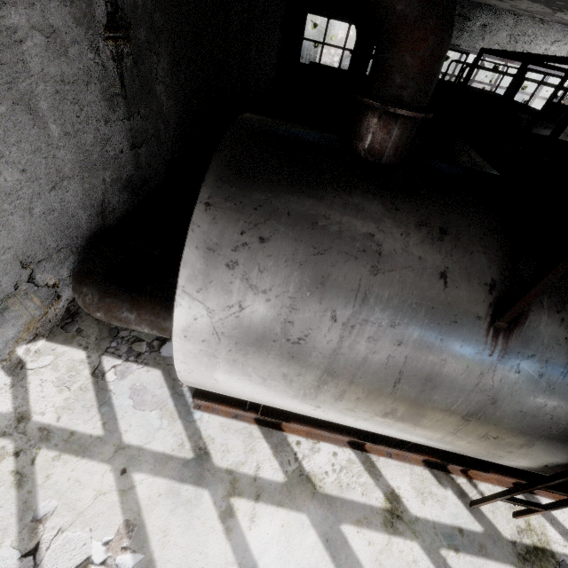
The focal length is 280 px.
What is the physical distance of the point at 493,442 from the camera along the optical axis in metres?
2.80

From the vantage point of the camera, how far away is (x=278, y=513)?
363 cm

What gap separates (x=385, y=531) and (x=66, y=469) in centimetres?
415

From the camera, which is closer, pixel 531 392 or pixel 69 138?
pixel 531 392

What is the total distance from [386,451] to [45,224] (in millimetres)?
6165

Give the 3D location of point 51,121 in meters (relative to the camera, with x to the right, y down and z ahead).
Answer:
(-3.18, -2.22, 3.88)

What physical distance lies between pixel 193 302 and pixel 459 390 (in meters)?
2.45

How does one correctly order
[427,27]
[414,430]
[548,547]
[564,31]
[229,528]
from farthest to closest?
[564,31] > [548,547] > [229,528] > [414,430] > [427,27]

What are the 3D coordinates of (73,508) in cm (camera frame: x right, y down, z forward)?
(-247, 262, 333)

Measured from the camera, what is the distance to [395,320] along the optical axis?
2.35 m

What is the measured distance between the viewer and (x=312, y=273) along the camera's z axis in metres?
2.34

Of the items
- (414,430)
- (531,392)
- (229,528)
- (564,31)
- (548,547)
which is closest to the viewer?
(531,392)

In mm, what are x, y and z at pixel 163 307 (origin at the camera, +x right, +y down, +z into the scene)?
(-1743, 341, 4117)

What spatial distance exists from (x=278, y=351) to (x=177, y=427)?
2.66m

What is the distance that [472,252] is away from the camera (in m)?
2.38

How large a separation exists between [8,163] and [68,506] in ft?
13.7

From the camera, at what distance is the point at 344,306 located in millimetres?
2350

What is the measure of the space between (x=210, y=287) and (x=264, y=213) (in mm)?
760

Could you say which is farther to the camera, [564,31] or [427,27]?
[564,31]

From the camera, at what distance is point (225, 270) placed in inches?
92.5

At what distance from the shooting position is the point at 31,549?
3027 millimetres

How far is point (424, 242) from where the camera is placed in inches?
93.7

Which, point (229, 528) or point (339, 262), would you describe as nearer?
point (339, 262)
